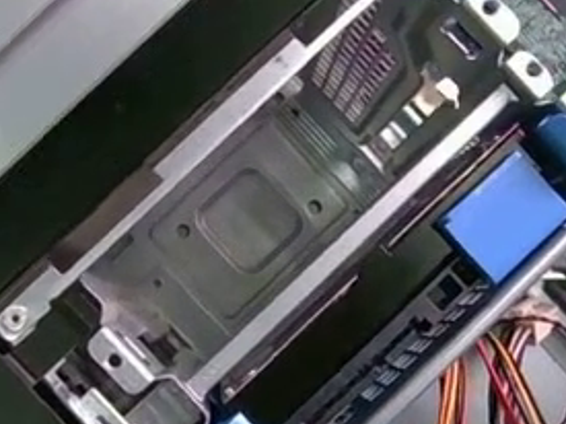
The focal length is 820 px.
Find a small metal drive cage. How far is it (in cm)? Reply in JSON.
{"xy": [241, 223], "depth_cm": 35.1}
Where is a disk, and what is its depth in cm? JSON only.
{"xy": [406, 367], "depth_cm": 20.5}
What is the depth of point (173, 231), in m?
0.349
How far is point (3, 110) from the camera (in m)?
0.356
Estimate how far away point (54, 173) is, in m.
0.178
